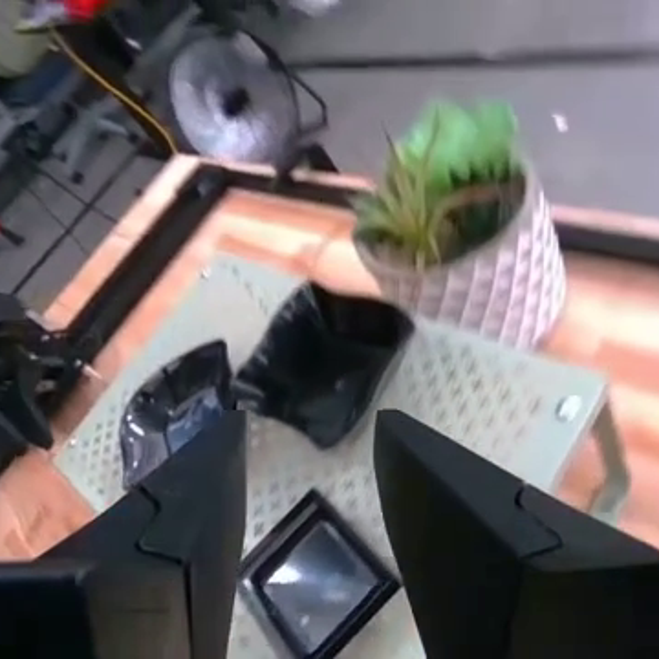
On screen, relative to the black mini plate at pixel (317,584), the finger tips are higher.
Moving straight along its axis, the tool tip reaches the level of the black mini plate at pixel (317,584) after 12 centimeters.
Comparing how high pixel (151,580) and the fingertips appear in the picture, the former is lower.
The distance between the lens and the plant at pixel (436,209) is 37 centimeters.
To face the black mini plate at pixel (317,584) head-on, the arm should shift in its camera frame down.
